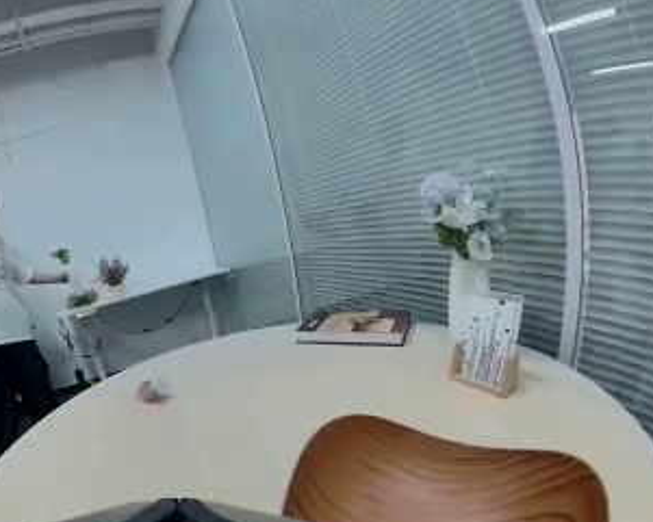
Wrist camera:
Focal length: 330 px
Along the camera's viewing axis, the spot at pixel (x=480, y=412) is 448 mm out.
Along the camera's viewing axis, the spot at pixel (x=31, y=206) is 1727 mm out.
By my estimate, the spot at pixel (x=35, y=161) is 1759 mm from the camera.
Between the spot at pixel (x=46, y=425) and the spot at pixel (x=59, y=74), the one that comes first in depth is the spot at pixel (x=46, y=425).
The range from the camera to the spot at pixel (x=493, y=315) is 520 mm.
The camera is separated from the spot at pixel (x=226, y=384) by 576 mm.
